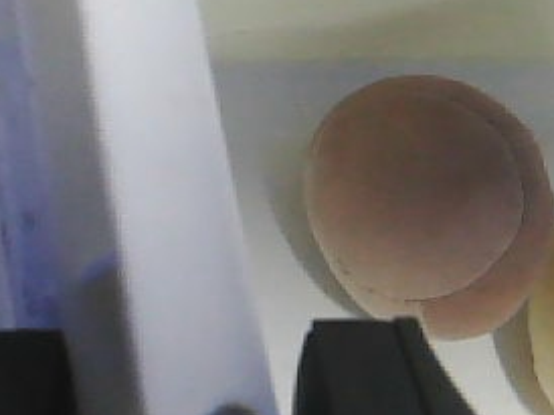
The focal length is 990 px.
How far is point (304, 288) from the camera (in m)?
0.351
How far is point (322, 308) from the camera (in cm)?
35.1
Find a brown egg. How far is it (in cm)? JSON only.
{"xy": [427, 193], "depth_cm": 36.0}
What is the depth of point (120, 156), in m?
0.098
